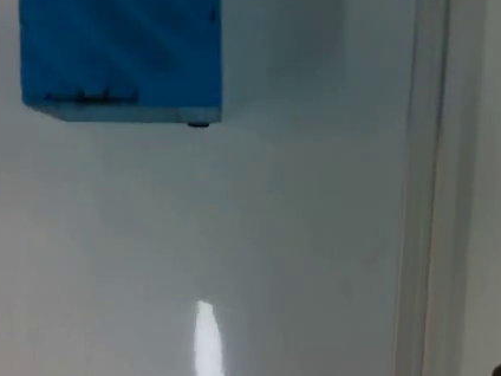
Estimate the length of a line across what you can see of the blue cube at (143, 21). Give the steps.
Real size ≈ 5.0 cm
Edge pixels: (20, 21), (220, 21)
Size in the image = 220 - 20 = 200 px
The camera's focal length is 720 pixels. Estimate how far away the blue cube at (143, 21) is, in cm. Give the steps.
Depth = focal length * real size / size in the image = 720 * 5.0 / 200 = 18.0 cm
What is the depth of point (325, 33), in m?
0.239
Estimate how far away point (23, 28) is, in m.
0.184
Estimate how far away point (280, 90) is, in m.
0.238
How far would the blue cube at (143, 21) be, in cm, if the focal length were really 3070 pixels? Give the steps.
Depth = focal length * real size / size in the image = 3070 * 5.0 / 200 = 76.8 cm
